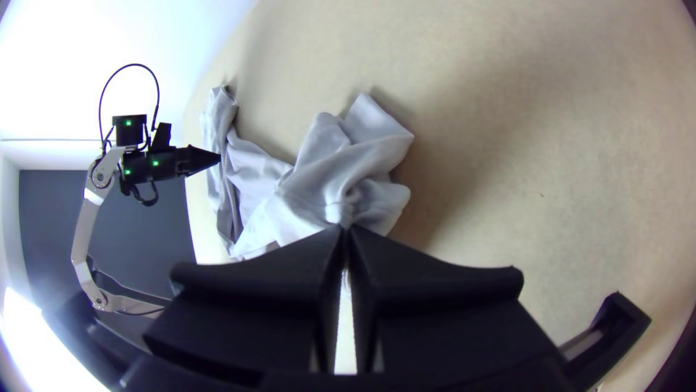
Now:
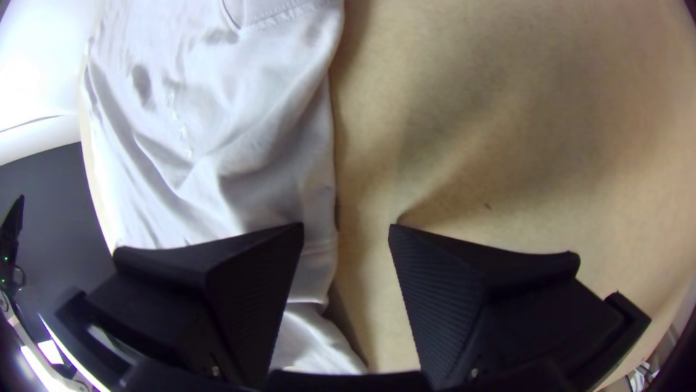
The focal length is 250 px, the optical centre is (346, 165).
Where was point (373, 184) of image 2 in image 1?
[477, 186]
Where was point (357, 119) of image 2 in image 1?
[468, 149]
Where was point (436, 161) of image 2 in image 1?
[511, 170]
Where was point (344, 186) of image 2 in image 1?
[461, 188]
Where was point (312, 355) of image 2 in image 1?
hidden
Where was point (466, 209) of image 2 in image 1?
[529, 198]
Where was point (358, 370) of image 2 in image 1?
hidden
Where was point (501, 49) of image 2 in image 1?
[540, 103]
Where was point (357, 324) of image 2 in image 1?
hidden
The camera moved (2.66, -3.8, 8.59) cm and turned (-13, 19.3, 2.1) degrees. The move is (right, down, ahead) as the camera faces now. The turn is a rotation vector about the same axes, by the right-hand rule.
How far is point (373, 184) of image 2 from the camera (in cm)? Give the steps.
Match in image 1: (477, 186)
Lens distortion: too large to triangulate
Estimated depth ≈ 11.5 cm
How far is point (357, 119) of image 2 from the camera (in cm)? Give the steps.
Match in image 1: (468, 149)
Lens distortion: too large to triangulate
Estimated depth ≈ 11.1 cm
